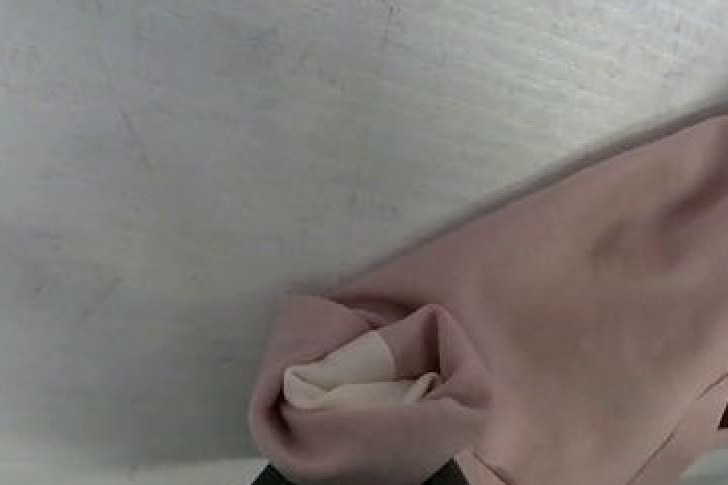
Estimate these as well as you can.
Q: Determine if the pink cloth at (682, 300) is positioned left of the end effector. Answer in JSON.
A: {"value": false}
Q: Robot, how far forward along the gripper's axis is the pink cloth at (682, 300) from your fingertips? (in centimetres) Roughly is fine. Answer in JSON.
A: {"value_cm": 2}
